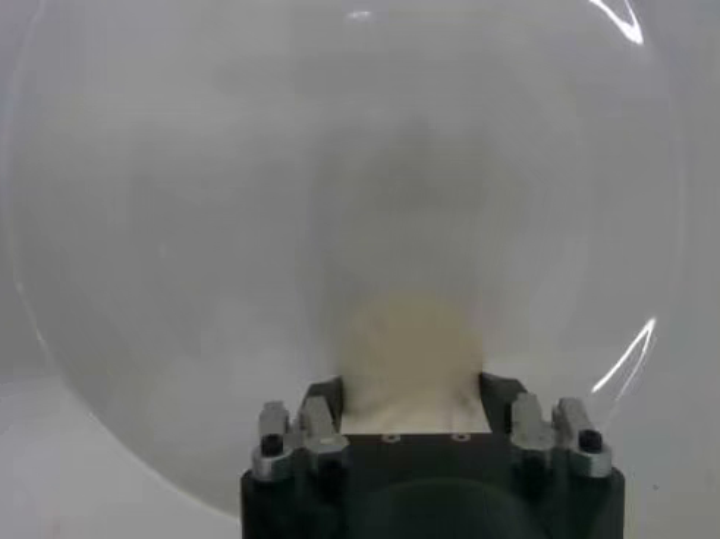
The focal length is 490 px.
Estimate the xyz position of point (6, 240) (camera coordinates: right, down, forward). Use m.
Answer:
(-0.149, -0.012, 0.216)

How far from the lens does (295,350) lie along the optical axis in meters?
0.24

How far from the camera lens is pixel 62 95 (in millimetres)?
210

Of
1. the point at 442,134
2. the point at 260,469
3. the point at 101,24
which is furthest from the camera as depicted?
the point at 442,134

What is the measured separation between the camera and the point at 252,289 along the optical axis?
23.2cm

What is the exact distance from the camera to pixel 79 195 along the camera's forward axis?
0.703ft

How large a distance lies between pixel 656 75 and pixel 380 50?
0.527 ft

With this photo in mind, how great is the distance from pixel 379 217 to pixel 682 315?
19.6 centimetres

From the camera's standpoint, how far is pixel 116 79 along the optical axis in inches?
8.32

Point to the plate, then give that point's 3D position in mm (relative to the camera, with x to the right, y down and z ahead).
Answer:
(214, 220), at (-66, -22, 226)

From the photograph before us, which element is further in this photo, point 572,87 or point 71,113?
point 572,87

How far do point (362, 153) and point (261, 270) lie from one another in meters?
0.07

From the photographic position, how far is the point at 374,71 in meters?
0.24

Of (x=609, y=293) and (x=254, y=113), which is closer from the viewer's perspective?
(x=254, y=113)

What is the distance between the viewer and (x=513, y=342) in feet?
0.84

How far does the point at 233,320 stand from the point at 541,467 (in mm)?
147

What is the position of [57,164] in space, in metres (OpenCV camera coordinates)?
(-0.127, -0.044, 0.213)

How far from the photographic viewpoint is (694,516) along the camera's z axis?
286 mm
